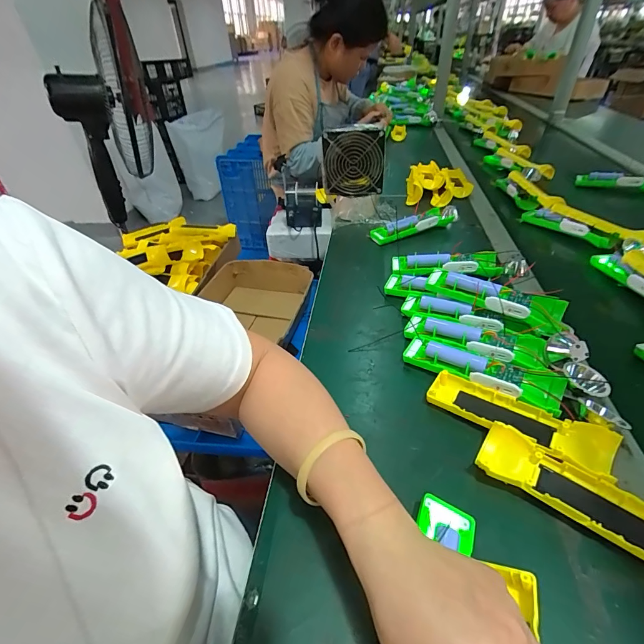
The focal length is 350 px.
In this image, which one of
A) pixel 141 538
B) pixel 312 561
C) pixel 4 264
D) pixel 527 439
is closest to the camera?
pixel 4 264

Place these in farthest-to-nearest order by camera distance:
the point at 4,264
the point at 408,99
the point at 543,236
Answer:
the point at 408,99, the point at 543,236, the point at 4,264

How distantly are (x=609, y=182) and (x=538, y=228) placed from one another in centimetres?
29.4

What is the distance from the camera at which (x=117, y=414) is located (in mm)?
194

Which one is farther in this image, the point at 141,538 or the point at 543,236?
the point at 543,236

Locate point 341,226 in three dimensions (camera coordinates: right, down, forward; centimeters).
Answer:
(3.9, -19.8, 73.3)

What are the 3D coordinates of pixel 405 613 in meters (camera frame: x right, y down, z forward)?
(0.043, 0.150, 0.182)

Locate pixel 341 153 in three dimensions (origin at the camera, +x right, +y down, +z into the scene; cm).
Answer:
(3.8, -32.8, 68.8)

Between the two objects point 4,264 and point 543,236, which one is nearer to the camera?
point 4,264

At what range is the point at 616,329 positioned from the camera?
1.876 feet

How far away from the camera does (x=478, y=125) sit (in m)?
1.270

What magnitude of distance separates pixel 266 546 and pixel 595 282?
25.13 inches

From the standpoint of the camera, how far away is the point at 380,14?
91.5 cm

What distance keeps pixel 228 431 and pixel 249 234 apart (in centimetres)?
169.5

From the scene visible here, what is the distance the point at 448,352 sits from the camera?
403 mm

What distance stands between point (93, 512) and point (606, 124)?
2.464 m

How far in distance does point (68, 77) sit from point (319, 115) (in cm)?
70.7

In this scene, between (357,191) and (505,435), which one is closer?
(505,435)

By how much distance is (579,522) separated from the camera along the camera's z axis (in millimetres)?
273

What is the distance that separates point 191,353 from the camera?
256mm

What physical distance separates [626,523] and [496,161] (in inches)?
38.07

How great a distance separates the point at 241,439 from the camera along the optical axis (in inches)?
22.70

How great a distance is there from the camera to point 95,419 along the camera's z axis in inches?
7.17
